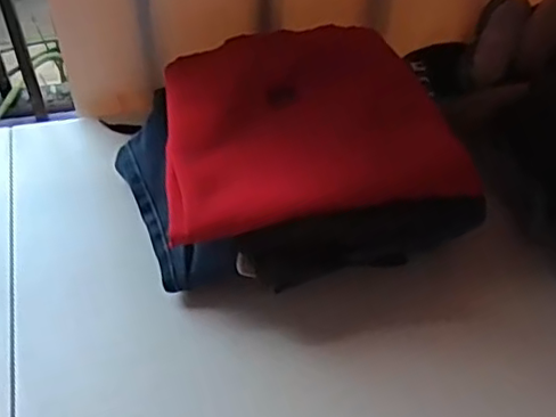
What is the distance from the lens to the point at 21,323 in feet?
1.811

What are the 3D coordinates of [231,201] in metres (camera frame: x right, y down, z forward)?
(-0.034, -0.005, 0.501)

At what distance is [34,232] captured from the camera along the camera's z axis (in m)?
0.605

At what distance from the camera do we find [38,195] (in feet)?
2.041

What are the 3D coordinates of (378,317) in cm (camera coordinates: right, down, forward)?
(8.8, 9.5, 58.8)

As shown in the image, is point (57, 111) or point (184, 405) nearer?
point (184, 405)

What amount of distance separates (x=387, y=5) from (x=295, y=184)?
26.7 centimetres

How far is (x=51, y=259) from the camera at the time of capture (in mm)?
590

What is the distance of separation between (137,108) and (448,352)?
0.392 metres

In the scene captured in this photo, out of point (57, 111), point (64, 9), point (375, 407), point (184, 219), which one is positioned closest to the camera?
point (184, 219)

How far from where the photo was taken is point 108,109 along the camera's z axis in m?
0.699

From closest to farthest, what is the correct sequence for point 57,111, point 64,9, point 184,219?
point 184,219 < point 64,9 < point 57,111

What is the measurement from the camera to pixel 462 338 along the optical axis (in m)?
0.594

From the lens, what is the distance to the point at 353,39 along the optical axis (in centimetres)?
60.9

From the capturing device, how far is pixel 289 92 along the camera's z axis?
0.564 meters

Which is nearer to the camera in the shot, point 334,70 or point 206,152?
point 206,152

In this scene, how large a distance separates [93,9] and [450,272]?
0.420 meters

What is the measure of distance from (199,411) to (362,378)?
0.476 feet

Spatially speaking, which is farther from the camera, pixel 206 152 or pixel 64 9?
pixel 64 9

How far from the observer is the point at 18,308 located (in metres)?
0.562

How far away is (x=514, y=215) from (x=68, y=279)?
397mm

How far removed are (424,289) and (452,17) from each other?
0.979ft

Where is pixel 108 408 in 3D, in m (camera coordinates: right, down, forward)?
(-0.126, 0.149, 0.509)
